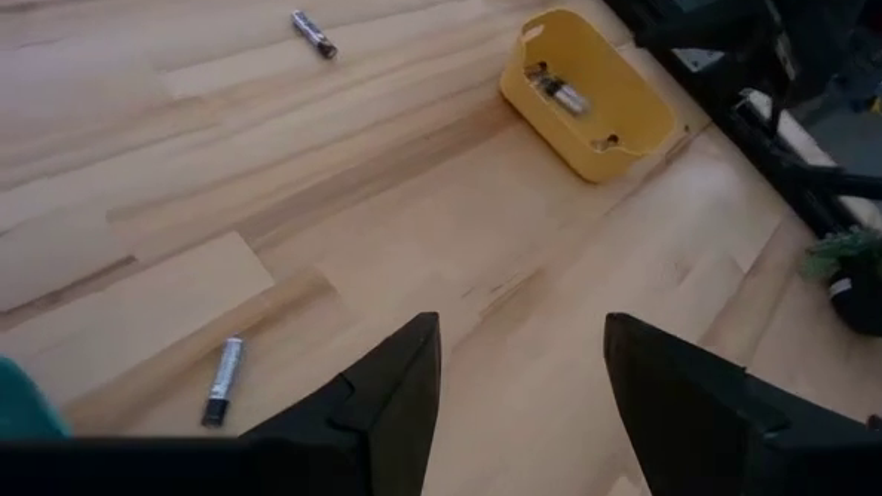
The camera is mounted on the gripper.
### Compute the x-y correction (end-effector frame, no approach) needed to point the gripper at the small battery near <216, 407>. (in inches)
left: 5.4 / down: 3.8

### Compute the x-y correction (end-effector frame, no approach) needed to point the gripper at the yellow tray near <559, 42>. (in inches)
right: 2.6 / up: 3.4

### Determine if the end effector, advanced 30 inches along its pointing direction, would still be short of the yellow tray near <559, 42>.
No.

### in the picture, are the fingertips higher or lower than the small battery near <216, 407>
Higher.

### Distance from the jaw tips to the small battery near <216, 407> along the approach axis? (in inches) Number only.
3.7

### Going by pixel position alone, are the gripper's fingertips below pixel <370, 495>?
No.

